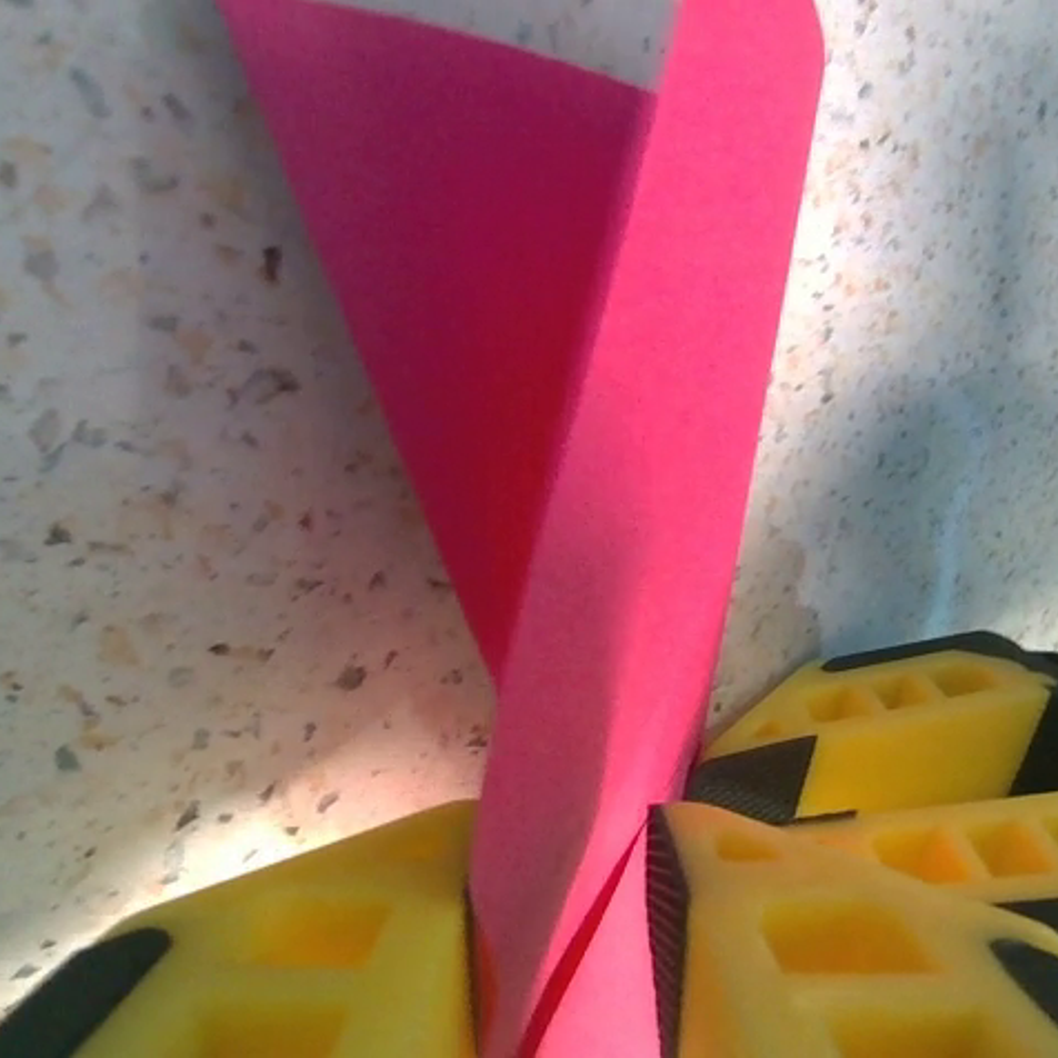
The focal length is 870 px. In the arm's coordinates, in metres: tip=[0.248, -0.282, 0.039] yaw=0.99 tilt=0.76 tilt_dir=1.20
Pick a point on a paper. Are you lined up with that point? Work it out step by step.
Paper: pixel (554, 241)
Going straight down, the gripper lands at: (425, 730)
Error right in the picture: about 0.012 m
Error up in the picture: about 0.060 m
Picture right, in the arm's axes = (cos(yaw), sin(yaw)) = (cos(0.99), sin(0.99)) = (0.549, 0.836)
Picture up, in the arm's axes = (-sin(yaw), cos(yaw)) = (-0.836, 0.549)
Move = error right * picture right + error up * picture up = 0.012 * (0.549, 0.836) + 0.060 * (-0.836, 0.549) = (-0.044, 0.043) m
New position = tip + move = (0.248, -0.282) + (-0.044, 0.043) = (0.204, -0.239) m
Distance to move = sqrt((-0.044)^2 + 0.043^2) = 0.062 m
Lined up (within 0.02 m)? 0.062 >= 0.02, so no
